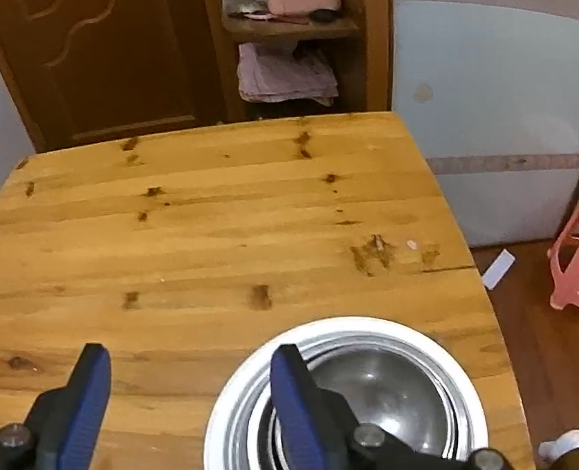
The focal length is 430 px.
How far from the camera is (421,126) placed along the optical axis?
0.997m

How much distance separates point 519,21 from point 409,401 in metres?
0.949

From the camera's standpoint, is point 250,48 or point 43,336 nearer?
point 43,336

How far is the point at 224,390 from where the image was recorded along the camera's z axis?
0.331m

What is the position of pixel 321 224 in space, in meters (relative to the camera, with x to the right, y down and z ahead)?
(0.037, -0.012, 0.490)

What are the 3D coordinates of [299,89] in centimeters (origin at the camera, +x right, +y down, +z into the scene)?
(4.0, -40.9, 115.2)

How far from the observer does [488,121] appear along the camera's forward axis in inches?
39.28

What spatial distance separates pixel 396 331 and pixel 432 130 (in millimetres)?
779

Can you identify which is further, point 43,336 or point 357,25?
point 357,25

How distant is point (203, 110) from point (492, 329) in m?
1.460

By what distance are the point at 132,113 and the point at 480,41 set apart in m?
1.304

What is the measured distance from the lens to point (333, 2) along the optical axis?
903mm

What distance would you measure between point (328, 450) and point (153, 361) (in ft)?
1.074

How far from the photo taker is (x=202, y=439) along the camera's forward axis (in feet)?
1.042

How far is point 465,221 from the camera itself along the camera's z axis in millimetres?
1252

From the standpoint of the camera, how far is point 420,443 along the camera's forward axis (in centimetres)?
23.0

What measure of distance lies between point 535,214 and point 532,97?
0.455 m

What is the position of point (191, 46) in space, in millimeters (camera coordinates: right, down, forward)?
(-327, -691, 1406)

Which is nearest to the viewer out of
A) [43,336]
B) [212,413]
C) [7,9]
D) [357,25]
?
[212,413]

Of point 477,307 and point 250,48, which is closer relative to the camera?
point 477,307

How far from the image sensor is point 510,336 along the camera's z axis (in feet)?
3.631

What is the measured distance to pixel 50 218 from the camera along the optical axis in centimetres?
52.4

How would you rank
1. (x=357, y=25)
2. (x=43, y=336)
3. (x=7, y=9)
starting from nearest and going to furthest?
(x=43, y=336) → (x=357, y=25) → (x=7, y=9)
